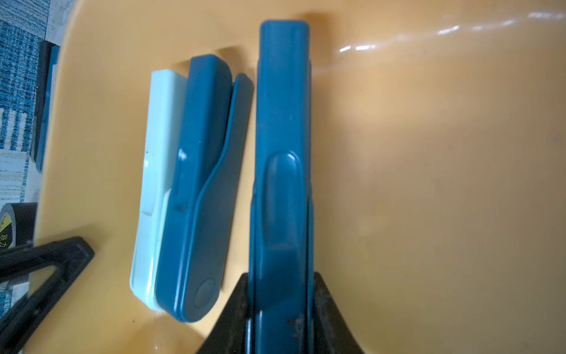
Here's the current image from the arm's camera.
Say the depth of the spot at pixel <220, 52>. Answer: approximately 12.8 centimeters
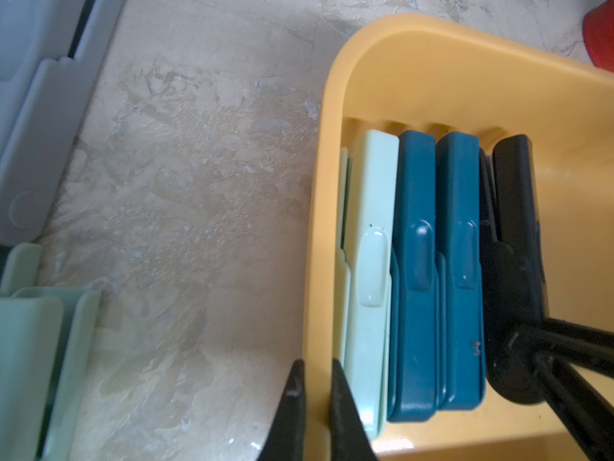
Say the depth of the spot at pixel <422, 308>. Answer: approximately 12.8 centimeters
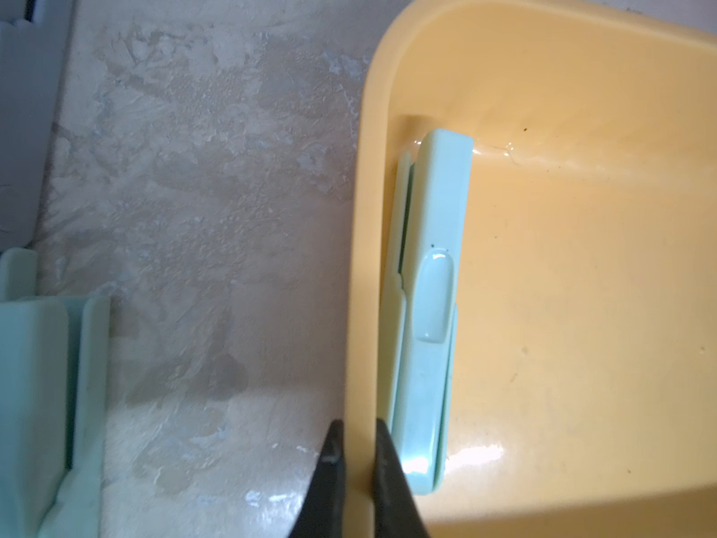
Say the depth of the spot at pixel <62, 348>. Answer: approximately 10.9 centimeters
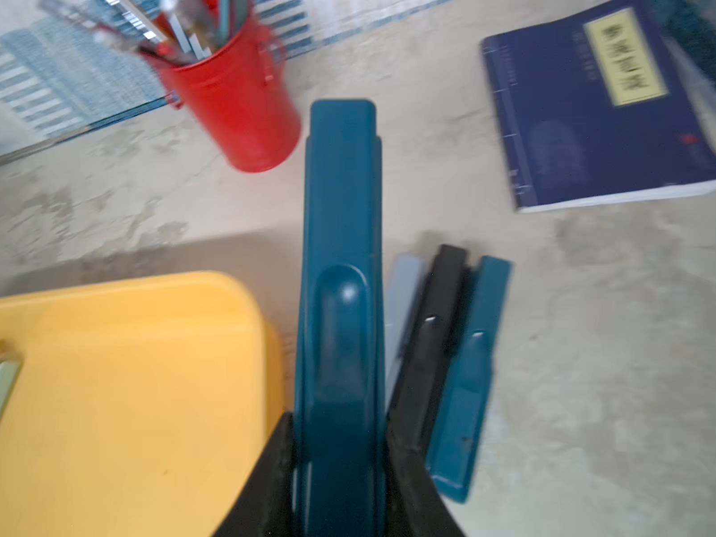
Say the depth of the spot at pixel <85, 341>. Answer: approximately 27.3 centimeters
